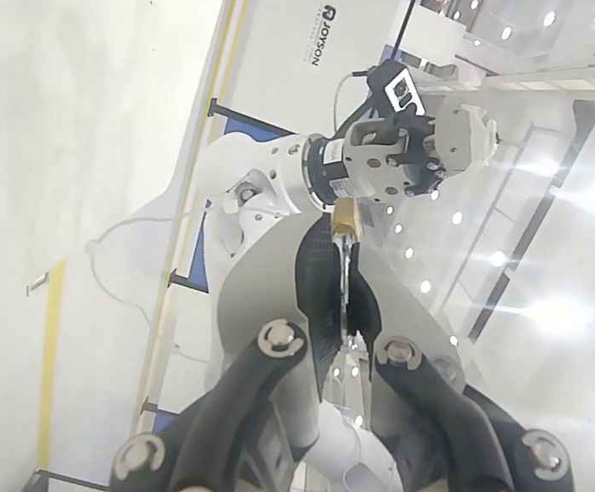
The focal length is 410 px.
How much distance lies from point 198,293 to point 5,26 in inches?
143.20

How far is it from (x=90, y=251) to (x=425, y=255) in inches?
206.89

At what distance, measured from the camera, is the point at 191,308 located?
153.77 inches

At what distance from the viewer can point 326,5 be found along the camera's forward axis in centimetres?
283.9

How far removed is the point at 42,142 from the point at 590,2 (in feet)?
17.877

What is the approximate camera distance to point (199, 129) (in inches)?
126.94

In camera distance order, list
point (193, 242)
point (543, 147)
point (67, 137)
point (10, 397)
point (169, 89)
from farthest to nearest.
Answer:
point (543, 147), point (193, 242), point (10, 397), point (169, 89), point (67, 137)

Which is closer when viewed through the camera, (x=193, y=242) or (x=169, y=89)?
(x=169, y=89)

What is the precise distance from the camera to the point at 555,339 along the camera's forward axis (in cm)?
349.1

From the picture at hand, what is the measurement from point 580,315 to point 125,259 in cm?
367.1

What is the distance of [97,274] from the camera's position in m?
2.289

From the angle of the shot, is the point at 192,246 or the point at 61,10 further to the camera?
the point at 192,246

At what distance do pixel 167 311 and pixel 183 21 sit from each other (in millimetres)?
3725

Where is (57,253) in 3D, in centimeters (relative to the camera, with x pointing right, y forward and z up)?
(-24.1, 43.5, -0.8)

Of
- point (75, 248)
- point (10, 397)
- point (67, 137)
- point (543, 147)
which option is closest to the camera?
point (67, 137)

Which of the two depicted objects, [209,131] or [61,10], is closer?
[61,10]

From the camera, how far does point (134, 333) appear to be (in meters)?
3.249

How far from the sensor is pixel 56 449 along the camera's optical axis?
2385 millimetres

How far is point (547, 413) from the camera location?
336.4cm

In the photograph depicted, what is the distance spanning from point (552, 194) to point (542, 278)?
92.6 centimetres

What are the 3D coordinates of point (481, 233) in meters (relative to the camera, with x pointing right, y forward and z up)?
(2.419, 5.104, 0.166)

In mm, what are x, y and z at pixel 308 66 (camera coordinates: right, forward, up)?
(78, 2991, 1313)

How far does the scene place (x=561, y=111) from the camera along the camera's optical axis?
13.642 ft
